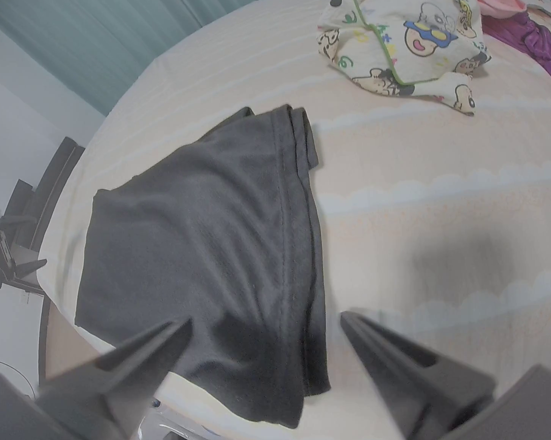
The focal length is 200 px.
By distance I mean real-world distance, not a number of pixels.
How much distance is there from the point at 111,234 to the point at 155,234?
102 millimetres

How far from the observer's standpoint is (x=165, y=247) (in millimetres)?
177

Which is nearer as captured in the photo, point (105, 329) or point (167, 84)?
point (105, 329)

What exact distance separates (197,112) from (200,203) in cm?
17.6

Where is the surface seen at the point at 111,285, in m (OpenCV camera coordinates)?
(-0.202, 0.084, 0.190)

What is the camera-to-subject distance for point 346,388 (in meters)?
0.08

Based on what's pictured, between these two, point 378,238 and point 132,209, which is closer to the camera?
point 378,238

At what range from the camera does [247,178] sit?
0.540 feet

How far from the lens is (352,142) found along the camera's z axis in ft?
0.47

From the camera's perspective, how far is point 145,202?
203 mm

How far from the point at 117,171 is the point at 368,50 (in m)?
0.43

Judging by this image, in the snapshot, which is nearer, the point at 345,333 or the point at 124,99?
the point at 345,333

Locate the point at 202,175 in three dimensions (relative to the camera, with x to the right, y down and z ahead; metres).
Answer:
(-0.072, -0.044, 0.182)

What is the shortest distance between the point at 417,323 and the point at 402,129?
5.31 inches

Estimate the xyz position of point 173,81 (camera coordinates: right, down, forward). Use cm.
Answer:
(-25.9, -36.2, 40.3)

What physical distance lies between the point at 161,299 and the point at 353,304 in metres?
0.17

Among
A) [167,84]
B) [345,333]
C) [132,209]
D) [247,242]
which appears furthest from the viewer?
[167,84]

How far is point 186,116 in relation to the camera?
0.27 metres

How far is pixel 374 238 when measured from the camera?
0.367 feet

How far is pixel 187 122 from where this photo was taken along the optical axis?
25.7cm

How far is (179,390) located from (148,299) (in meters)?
0.09

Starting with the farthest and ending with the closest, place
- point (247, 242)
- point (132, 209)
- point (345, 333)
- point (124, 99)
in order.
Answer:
point (124, 99)
point (132, 209)
point (247, 242)
point (345, 333)

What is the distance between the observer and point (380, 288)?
0.325 ft
